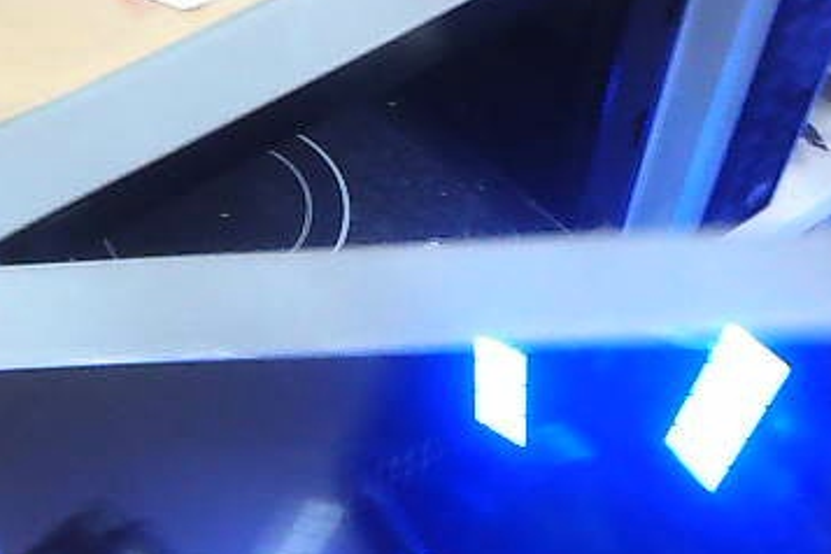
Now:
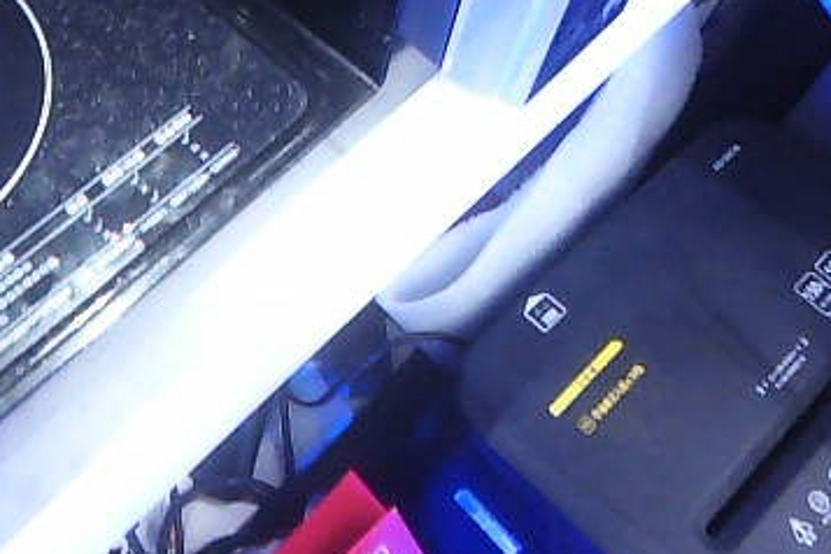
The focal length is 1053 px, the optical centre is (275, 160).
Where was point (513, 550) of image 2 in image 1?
out of view
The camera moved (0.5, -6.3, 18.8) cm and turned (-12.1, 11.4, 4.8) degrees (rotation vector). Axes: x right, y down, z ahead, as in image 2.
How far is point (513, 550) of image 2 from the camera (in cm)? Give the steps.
Match in image 1: out of view, so can't triangulate
Estimated depth ≈ 66.5 cm
